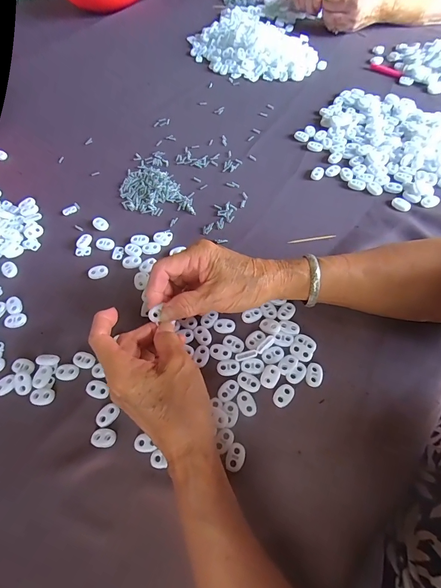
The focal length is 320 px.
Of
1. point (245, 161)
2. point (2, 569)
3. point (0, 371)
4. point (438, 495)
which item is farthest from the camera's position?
point (245, 161)

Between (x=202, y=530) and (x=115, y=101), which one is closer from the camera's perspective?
(x=202, y=530)

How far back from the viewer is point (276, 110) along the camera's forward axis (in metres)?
0.522

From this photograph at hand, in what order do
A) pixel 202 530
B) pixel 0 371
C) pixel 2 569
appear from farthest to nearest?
pixel 0 371, pixel 2 569, pixel 202 530

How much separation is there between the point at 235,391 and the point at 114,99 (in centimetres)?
53.8

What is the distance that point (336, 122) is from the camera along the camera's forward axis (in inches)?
19.34

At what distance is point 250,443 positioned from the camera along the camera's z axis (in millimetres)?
288

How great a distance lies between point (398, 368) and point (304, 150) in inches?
12.91

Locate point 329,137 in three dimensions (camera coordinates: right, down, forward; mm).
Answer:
(164, -236, 478)

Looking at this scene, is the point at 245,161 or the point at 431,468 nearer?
the point at 431,468

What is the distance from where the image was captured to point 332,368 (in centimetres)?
31.9

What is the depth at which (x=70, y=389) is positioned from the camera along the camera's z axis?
313 millimetres

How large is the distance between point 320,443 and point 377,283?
0.157 metres

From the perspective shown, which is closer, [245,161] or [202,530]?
[202,530]

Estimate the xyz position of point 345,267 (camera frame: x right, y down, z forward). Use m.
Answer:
(0.120, -0.026, 0.311)

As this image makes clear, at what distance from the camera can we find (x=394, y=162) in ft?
1.475

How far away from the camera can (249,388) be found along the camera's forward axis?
1.014 ft

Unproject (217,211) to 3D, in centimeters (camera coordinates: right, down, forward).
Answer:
(-0.4, -11.0, 42.0)

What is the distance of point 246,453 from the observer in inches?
11.19

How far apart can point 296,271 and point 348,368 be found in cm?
11.0

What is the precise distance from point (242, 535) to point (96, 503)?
0.129m

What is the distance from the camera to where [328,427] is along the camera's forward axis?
0.297 metres

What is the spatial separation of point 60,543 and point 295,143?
542 mm
